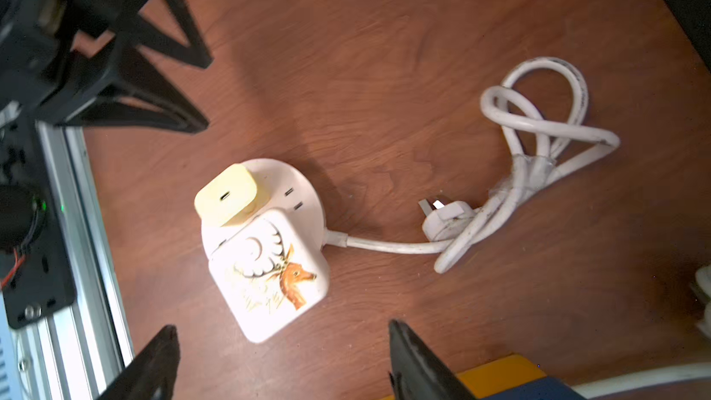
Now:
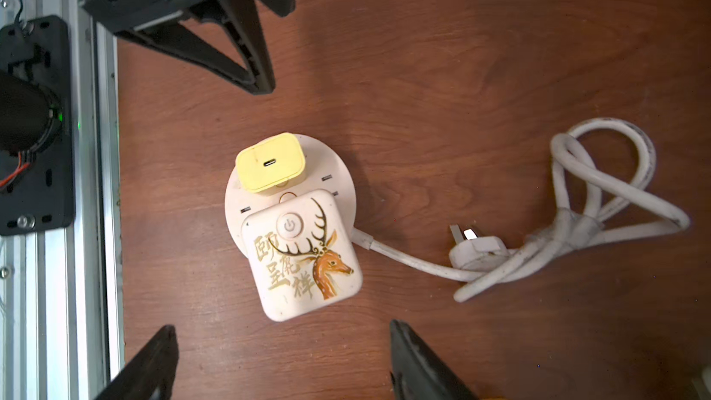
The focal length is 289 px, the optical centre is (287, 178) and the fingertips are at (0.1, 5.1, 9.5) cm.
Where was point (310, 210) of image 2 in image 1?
[265, 230]
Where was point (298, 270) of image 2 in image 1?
[267, 289]
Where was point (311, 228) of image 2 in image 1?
[269, 247]
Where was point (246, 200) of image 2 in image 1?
[220, 234]
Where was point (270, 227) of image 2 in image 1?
[233, 257]
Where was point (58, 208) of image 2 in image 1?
[59, 289]
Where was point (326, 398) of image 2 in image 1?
out of view
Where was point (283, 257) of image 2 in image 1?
[251, 280]
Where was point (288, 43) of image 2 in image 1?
[229, 78]
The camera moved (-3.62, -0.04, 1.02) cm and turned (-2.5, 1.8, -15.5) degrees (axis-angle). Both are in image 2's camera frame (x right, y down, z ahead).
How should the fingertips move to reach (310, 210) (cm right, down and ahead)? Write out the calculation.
Same point in image 1: (265, 230)
Lens distortion: small
Corrected for the turn = (265, 230) rotated by (2.5, -1.8, 15.5) degrees = (245, 208)
Disparity in x = 245 - 310 = -65 px
Pixels from centre = 245 - 287 = -42 px
Depth = (focal length * move right - pixels from centre * move ahead) / disparity = (289 * (-3.62) - (-42) * 1.02) / (-65) = (-1046.18 - (-42.84)) / (-65) = -1003.34 / (-65) = 15.4 cm
Right of the camera = (x - centre x) * depth / focal length = (310 - 287) * 15.4 / 289 = 1.2 cm
Down from the camera = (y - centre y) * depth / focal length = (210 - 178) * 15.4 / 289 = 1.7 cm
From the fingertips = (right, down, depth) - fingertips = (1.2, 1.7, 15.4) - (0.1, 5.1, 9.5) = (1.1, -3.4, 5.9) cm
Between the fingers? no
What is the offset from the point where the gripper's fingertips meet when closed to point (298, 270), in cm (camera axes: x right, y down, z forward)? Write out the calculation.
Same point in image 1: (267, 289)
Lens distortion: small
Corrected for the turn = (267, 289) rotated by (2.5, -1.8, 15.5) degrees = (231, 265)
Disparity in x = 231 - 298 = -67 px
Pixels from centre = 231 - 287 = -56 px
Depth = (focal length * move right - pixels from centre * move ahead) / disparity = (289 * (-3.62) - (-56) * 1.02) / (-67) = (-1046.18 - (-57.12)) / (-67) = -989.06 / (-67) = 14.8 cm
Right of the camera ~ 0.5 cm
Down from the camera ~ 4.4 cm
From the fingertips = (right, down, depth) - fingertips = (0.5, 4.4, 14.8) - (0.1, 5.1, 9.5) = (0.4, -0.7, 5.3) cm
Between the fingers? no
